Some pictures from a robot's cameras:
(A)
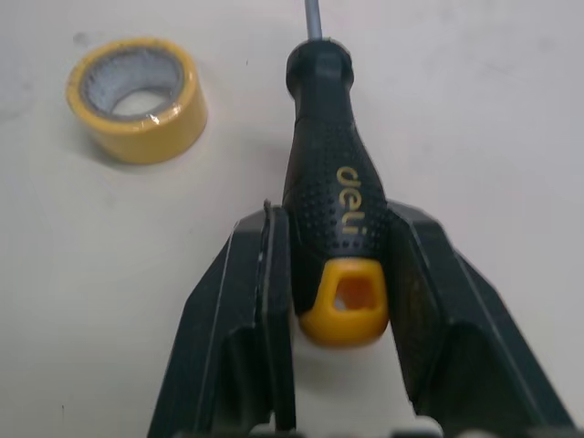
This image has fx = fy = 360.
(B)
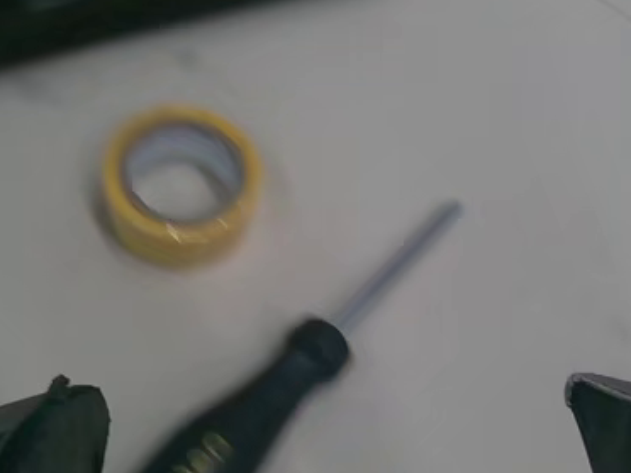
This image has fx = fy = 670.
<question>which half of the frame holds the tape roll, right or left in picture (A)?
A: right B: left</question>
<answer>B: left</answer>
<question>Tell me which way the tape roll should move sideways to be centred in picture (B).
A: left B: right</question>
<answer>B: right</answer>
